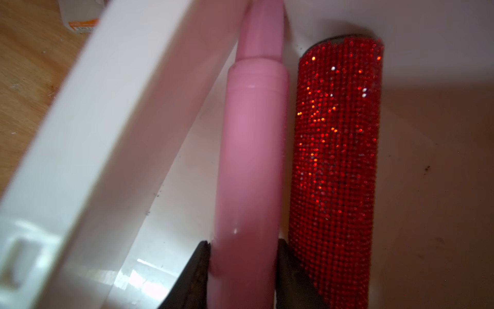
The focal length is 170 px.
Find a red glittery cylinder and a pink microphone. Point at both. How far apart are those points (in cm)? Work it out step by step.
Red glittery cylinder: pixel (336, 160), depth ~ 7.2 cm
Pink microphone: pixel (253, 147), depth ~ 7.2 cm
Offset in the image plane ~ 3.5 cm
Depth offset = 7.2 - 7.2 = 0.0 cm
Straight-line distance = sqrt(offset in the image plane**2 + depth offset**2) = sqrt(3.5**2 + 0.0**2) = 3.5 cm
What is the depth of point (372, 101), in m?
0.07
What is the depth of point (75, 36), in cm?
21.7
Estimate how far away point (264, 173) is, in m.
0.07
